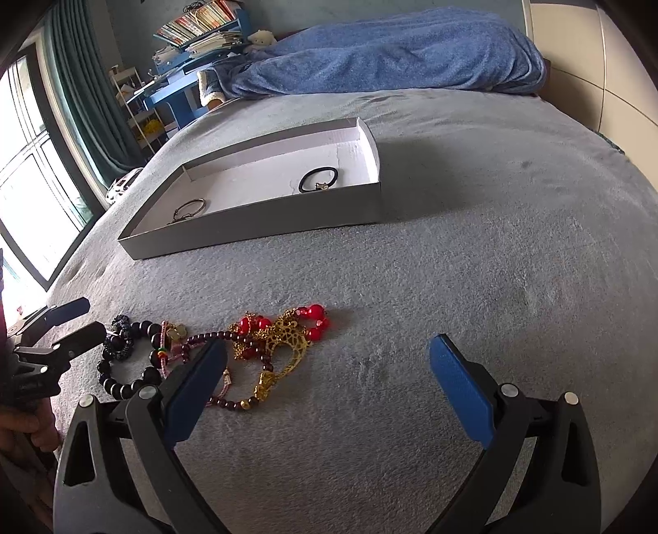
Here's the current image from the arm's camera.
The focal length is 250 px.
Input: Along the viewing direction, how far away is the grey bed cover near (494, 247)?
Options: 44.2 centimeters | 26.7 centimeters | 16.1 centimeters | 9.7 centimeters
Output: 16.1 centimeters
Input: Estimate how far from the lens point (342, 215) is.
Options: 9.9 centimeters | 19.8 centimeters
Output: 19.8 centimeters
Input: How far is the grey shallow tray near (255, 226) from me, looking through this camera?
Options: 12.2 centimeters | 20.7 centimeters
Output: 20.7 centimeters
